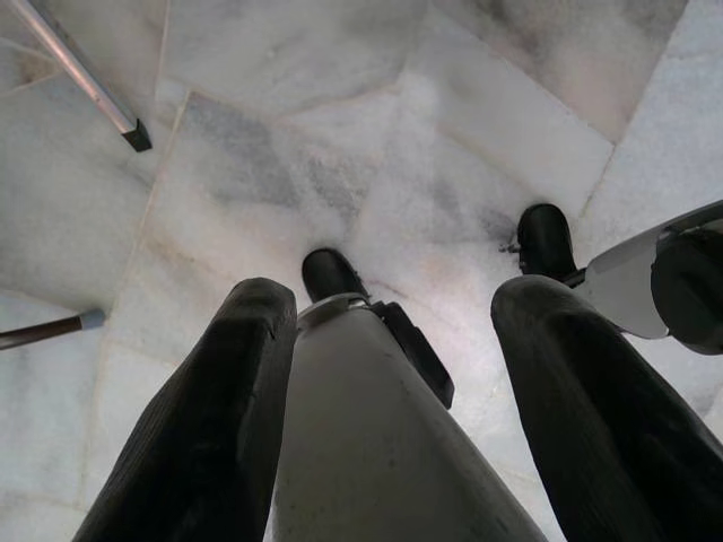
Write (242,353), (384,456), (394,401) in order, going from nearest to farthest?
1. (242,353)
2. (384,456)
3. (394,401)

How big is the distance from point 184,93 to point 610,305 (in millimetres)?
558

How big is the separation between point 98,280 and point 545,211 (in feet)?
2.032

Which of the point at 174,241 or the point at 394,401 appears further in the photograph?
the point at 174,241

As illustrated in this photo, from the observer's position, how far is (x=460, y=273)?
25.25 inches

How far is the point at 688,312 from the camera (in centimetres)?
31.0

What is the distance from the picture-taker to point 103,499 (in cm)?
5.6

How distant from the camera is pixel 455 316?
0.649 metres

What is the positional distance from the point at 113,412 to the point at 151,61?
0.485m

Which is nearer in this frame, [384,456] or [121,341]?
[384,456]

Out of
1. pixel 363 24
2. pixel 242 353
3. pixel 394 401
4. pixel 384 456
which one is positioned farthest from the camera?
pixel 363 24

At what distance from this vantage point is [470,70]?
0.608 metres

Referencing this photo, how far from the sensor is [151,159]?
60.4cm

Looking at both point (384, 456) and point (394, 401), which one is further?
point (394, 401)

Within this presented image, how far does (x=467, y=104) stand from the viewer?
61.3 cm

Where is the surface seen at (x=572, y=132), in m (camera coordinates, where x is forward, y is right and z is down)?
(0.626, 0.283, -0.190)

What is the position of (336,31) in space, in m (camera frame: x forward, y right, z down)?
(0.593, -0.040, -0.313)

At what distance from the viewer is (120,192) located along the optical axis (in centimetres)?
60.8

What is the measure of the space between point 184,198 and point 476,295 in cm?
42.2

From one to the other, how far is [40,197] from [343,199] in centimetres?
40.5

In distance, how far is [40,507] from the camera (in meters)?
0.664

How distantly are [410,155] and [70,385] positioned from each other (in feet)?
1.880

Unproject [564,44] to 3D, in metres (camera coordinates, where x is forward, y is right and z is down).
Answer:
(0.610, 0.265, -0.304)
